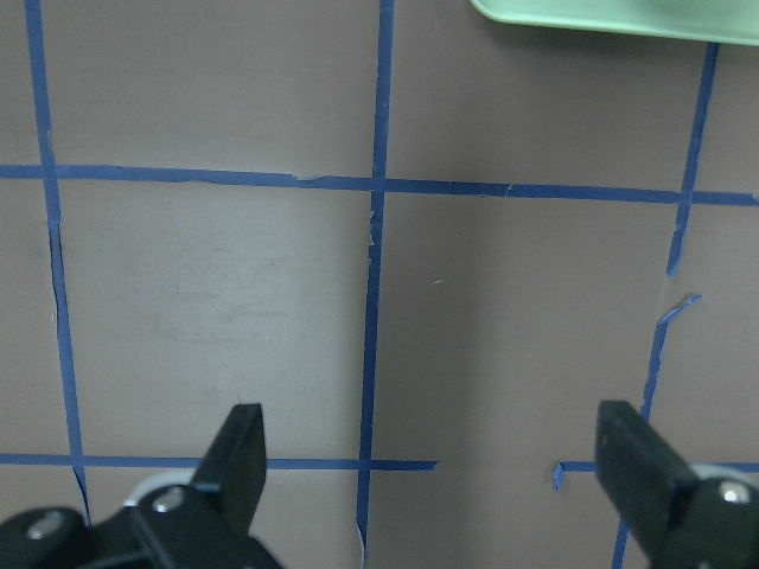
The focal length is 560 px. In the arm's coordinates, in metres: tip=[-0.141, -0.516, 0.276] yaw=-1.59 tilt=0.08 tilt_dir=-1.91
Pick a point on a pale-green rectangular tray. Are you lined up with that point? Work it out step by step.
Pale-green rectangular tray: pixel (709, 20)
Where the gripper would land: (386, 252)
Gap right in the picture ~ 0.235 m
Gap up in the picture ~ 0.164 m
Picture right, in the arm's axes = (cos(yaw), sin(yaw)) = (cos(-1.59), sin(-1.59)) = (-0.019, -1.000)
Picture up, in the arm's axes = (-sin(yaw), cos(yaw)) = (1.000, -0.019)
Move = gap right * picture right + gap up * picture up = 0.235 * (-0.019, -1.000) + 0.164 * (1.000, -0.019) = (0.160, -0.238) m
Goal = tip + move = (-0.141, -0.516) + (0.160, -0.238) = (0.019, -0.754) m
Distance to move = sqrt(0.160**2 + (-0.238)**2) = 0.287 m
Lined up (within 0.02 m)? 0.287 >= 0.02, so no
